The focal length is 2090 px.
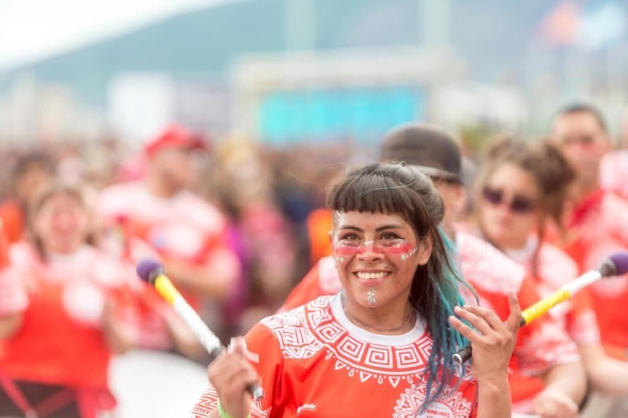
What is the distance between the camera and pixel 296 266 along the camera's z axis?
760 inches

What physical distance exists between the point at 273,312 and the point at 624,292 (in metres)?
9.47

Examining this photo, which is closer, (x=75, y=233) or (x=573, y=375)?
(x=573, y=375)

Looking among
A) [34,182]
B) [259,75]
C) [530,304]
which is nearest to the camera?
[530,304]

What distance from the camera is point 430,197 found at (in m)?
5.79

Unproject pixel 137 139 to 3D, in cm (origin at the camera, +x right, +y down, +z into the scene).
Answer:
(-384, -152, 4547)

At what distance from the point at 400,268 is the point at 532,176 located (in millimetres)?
2819

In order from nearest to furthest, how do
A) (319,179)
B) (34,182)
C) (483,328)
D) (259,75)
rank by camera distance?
(483,328), (34,182), (319,179), (259,75)

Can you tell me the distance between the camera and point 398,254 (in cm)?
555

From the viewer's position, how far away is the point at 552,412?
648cm

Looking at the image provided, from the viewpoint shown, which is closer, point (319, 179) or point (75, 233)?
point (75, 233)

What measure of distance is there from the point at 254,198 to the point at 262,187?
24.5 inches

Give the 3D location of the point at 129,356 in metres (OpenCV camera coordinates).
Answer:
(-0.89, 0.71, 10.08)

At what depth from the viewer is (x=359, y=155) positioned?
31594 millimetres

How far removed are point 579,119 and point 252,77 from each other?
4643 cm

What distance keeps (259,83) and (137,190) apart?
44150 mm

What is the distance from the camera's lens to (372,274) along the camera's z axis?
5.53 meters

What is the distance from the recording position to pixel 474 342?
5.18m

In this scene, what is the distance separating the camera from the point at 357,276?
5559 mm

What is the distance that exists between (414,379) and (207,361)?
261 inches

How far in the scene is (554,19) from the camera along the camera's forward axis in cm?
5887

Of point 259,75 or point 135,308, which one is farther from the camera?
point 259,75

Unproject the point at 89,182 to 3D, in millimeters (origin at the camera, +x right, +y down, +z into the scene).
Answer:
(-1859, -216, 17297)
